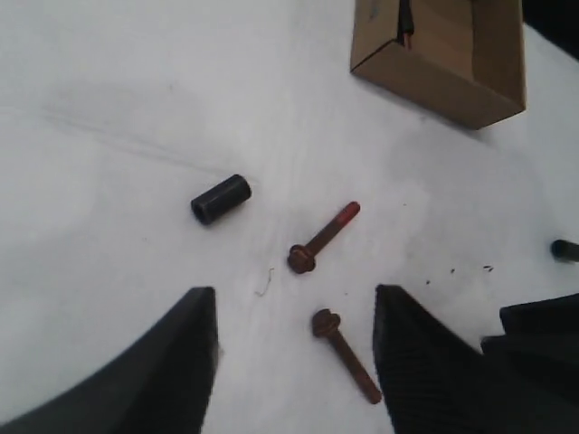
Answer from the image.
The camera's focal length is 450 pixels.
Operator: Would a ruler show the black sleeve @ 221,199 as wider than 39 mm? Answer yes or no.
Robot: no
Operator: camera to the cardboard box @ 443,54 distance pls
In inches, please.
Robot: 16.7 in
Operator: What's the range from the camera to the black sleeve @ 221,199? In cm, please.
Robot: 26.6 cm
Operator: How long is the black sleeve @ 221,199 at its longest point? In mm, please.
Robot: 38 mm
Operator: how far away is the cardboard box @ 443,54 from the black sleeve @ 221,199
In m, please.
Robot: 0.279 m
